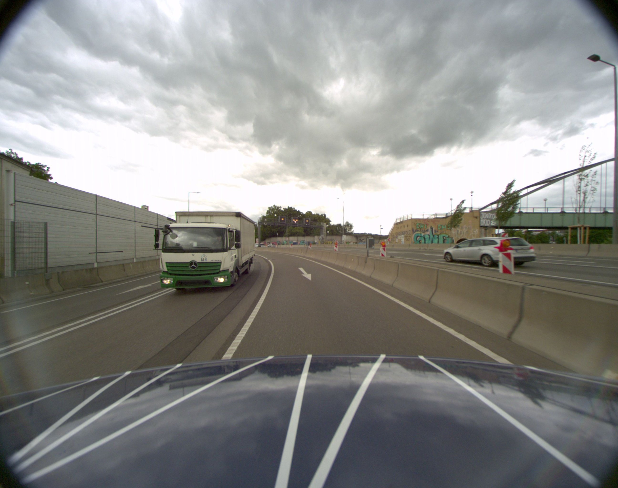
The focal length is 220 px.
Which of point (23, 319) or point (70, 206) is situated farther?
point (70, 206)

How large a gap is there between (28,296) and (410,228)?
36.0 meters

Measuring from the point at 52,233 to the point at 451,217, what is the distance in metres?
39.7

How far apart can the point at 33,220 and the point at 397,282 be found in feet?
49.9

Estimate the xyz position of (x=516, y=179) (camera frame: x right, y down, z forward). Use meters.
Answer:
(18.90, -6.12, 19.88)

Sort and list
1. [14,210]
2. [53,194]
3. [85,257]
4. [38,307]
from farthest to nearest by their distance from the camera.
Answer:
1. [85,257]
2. [53,194]
3. [14,210]
4. [38,307]

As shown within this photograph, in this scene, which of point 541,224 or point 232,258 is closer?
point 232,258

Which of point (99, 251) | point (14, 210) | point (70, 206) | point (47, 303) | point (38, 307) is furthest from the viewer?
point (99, 251)

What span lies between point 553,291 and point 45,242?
59.0 ft

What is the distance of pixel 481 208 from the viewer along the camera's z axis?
37559mm

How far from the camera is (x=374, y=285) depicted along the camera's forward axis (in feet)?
26.8

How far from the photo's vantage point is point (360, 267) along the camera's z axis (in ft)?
35.6

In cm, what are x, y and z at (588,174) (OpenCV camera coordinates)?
(1855, -481, 1447)

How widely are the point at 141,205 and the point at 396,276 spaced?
75.3 meters

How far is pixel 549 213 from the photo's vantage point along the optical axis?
31828 millimetres

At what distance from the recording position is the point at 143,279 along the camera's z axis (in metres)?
13.0

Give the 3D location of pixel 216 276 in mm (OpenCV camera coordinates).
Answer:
(-3191, 1028, 7378)

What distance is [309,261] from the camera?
19.1 metres

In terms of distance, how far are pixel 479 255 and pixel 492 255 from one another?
0.76m

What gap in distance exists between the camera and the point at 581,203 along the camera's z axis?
14751mm

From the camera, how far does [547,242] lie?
8.74m

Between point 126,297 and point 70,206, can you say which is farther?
point 70,206

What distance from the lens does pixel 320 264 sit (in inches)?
645
